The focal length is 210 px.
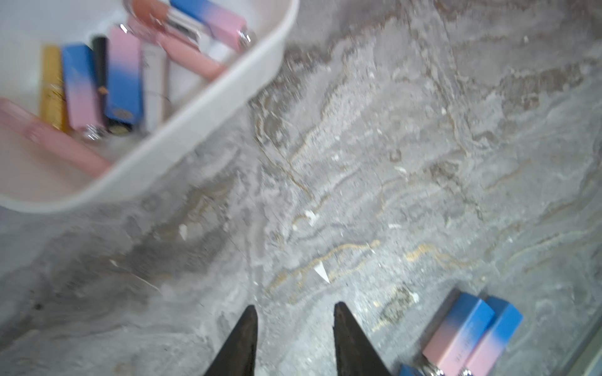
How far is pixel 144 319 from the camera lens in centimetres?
17.7

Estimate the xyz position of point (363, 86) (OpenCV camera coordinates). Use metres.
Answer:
(0.070, -0.102, 0.217)

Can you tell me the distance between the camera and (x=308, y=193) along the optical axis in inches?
7.91

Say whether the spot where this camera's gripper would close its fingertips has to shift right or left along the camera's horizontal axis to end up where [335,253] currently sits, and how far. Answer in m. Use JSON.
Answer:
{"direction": "right", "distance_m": 0.037}

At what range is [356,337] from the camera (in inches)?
2.80

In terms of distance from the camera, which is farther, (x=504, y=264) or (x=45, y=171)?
(x=504, y=264)

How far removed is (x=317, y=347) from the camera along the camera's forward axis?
0.188 meters

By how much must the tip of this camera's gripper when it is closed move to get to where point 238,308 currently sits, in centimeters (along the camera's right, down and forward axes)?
(-5.0, 4.5, 9.0)

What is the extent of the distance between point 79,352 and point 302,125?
0.261 meters

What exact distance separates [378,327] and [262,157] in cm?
18.4

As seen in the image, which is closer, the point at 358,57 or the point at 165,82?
the point at 165,82

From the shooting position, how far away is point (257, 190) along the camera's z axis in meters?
0.197

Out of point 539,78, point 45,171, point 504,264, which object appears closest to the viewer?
point 45,171

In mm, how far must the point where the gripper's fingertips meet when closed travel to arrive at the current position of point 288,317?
108

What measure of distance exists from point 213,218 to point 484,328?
258 mm

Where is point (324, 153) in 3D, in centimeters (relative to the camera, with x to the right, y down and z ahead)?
(2.9, -3.5, 20.6)

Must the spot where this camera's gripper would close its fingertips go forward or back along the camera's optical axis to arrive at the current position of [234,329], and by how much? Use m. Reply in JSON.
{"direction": "back", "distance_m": 0.019}

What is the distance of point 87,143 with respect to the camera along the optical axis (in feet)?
0.604

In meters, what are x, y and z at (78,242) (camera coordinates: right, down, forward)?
(-0.183, 0.040, 0.178)

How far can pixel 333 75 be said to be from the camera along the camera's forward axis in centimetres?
21.5

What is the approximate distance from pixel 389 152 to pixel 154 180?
221 millimetres

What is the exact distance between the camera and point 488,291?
0.684 ft

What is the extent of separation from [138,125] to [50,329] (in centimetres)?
17.1

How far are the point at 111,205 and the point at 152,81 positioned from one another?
10.6 cm

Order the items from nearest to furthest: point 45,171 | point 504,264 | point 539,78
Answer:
point 45,171, point 504,264, point 539,78

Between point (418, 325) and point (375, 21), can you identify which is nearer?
point (418, 325)

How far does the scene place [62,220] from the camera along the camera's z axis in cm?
17.8
